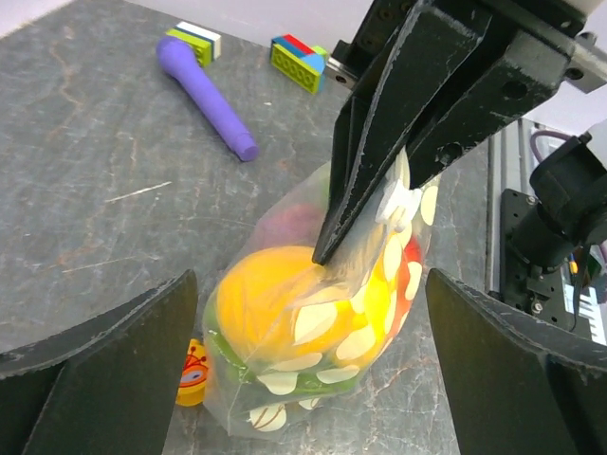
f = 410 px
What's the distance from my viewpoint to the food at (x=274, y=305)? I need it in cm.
20.4 cm

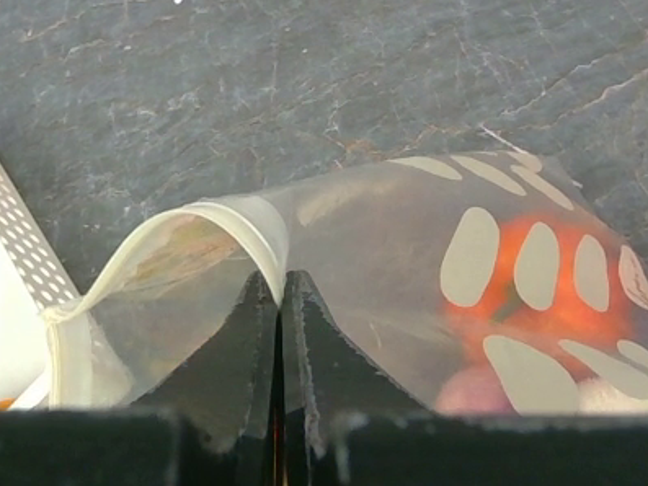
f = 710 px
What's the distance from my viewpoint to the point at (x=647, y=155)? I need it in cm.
37.0 cm

